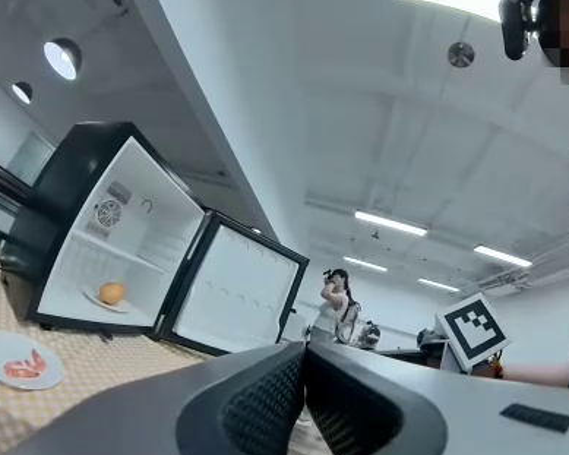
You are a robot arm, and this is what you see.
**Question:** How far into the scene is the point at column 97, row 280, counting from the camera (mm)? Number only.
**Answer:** 608

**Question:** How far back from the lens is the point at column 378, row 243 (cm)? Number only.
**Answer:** 551.9

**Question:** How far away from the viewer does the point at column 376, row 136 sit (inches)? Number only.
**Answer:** 118.5

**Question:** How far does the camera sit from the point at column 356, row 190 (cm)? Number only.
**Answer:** 426.2

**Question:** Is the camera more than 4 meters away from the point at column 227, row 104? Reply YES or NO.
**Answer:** NO

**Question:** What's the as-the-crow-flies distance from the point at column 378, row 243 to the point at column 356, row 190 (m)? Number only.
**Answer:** 2.006

